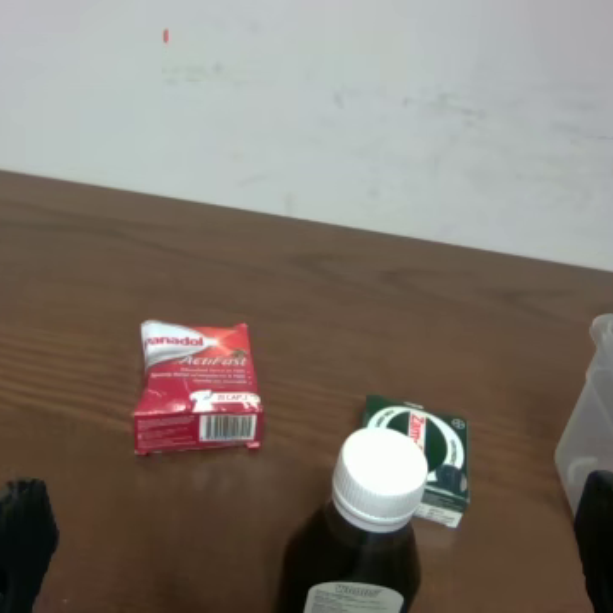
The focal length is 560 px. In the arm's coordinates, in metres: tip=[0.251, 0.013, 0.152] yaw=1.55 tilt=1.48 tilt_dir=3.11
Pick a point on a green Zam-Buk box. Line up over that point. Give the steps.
Green Zam-Buk box: at (436, 431)
Going straight down, the gripper lands: below the image
Error right in the image: about 0.098 m
Error up in the image: about 0.171 m
Image right, in the arm's axes = (cos(yaw), sin(yaw)) = (cos(1.55), sin(1.55)) = (0.021, 1.000)
Image up, in the arm's axes = (-sin(yaw), cos(yaw)) = (-1.000, 0.021)
Move = error right * image right + error up * image up = 0.098 * (0.021, 1.000) + 0.171 * (-1.000, 0.021) = (-0.169, 0.102) m
Target = tip + move = (0.251, 0.013) + (-0.169, 0.102) = (0.082, 0.115) m
Distance to move = sqrt((-0.169)^2 + 0.102^2) = 0.197 m
Lined up before moving (within 0.02 m)? 0.197 >= 0.02, so no
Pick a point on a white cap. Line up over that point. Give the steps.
White cap: at (378, 477)
Going straight down, the gripper lands: below the image
Error right in the image: about 0.033 m
Error up in the image: about 0.058 m
Image right, in the arm's axes = (cos(yaw), sin(yaw)) = (cos(1.55), sin(1.55)) = (0.021, 1.000)
Image up, in the arm's axes = (-sin(yaw), cos(yaw)) = (-1.000, 0.021)
Move = error right * image right + error up * image up = 0.033 * (0.021, 1.000) + 0.058 * (-1.000, 0.021) = (-0.057, 0.034) m
Target = tip + move = (0.251, 0.013) + (-0.057, 0.034) = (0.194, 0.047) m
Distance to move = sqrt((-0.057)^2 + 0.034^2) = 0.066 m
Lined up before moving (within 0.02 m)? 0.066 >= 0.02, so no
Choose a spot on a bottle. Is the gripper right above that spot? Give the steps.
Bottle: at (353, 555)
Going straight down, the gripper lands: below the image
Error right in the image: about 0.031 m
Error up in the image: about 0.052 m
Image right, in the arm's axes = (cos(yaw), sin(yaw)) = (cos(1.55), sin(1.55)) = (0.021, 1.000)
Image up, in the arm's axes = (-sin(yaw), cos(yaw)) = (-1.000, 0.021)
Move = error right * image right + error up * image up = 0.031 * (0.021, 1.000) + 0.052 * (-1.000, 0.021) = (-0.051, 0.032) m
Target = tip + move = (0.251, 0.013) + (-0.051, 0.032) = (0.200, 0.045) m
Distance to move = sqrt((-0.051)^2 + 0.032^2) = 0.060 m
Lined up (within 0.02 m)? 0.060 >= 0.02, so no
